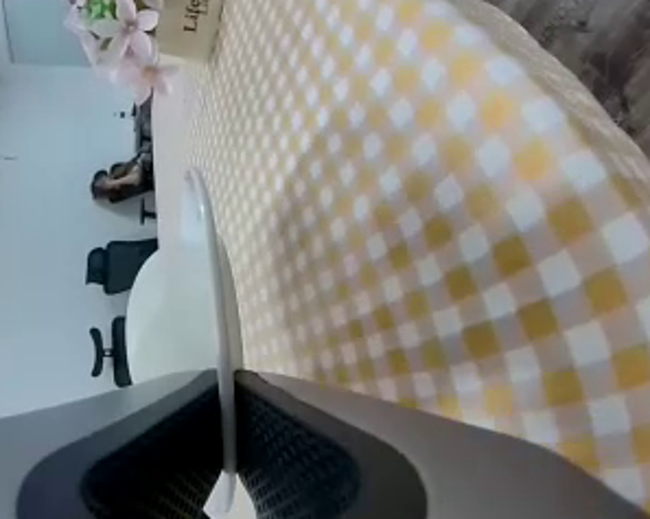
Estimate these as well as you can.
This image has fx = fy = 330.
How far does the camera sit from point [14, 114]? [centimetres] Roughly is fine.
Looks like 227 centimetres.
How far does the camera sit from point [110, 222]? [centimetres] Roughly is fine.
Looks like 246 centimetres.
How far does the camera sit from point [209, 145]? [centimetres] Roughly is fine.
Looks like 38 centimetres.
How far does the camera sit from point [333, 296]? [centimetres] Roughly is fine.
Looks like 18 centimetres.
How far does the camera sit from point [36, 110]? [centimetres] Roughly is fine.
Looks like 241 centimetres.
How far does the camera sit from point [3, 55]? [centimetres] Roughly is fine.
Looks like 211 centimetres.
